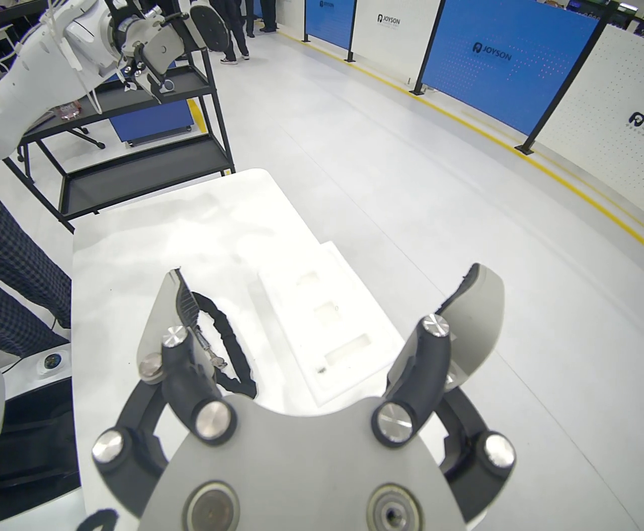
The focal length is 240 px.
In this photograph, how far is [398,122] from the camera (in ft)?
7.744

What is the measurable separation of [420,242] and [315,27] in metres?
4.423

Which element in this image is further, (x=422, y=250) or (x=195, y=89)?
(x=422, y=250)

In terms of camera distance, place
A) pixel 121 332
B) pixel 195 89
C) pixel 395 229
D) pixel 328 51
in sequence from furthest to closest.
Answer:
pixel 328 51, pixel 395 229, pixel 195 89, pixel 121 332

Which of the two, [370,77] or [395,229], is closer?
[395,229]

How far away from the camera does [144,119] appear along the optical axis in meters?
1.788

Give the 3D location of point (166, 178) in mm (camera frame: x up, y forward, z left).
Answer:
(366, 1106, 677)

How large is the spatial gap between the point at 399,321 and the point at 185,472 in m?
1.216

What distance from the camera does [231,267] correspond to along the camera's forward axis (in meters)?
0.602

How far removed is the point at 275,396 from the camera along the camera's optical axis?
0.443 meters

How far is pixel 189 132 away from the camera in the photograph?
6.620 feet

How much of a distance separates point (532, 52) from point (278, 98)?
236.2cm

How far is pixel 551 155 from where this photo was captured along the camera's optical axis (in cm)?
199.6

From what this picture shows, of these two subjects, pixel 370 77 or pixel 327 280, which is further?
pixel 370 77

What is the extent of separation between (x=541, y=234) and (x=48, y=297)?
2.683 m

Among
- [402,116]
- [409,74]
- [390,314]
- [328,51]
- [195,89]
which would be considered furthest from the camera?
[328,51]

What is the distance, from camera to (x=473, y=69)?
7.222 feet

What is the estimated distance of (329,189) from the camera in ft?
5.575

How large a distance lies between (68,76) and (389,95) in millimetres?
3210

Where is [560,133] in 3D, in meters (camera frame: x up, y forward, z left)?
(1.047, 1.834, -2.097)

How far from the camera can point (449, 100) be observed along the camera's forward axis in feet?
8.653

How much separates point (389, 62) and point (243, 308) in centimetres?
375.1

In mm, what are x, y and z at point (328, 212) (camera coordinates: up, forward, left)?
(288, 1564, -96)
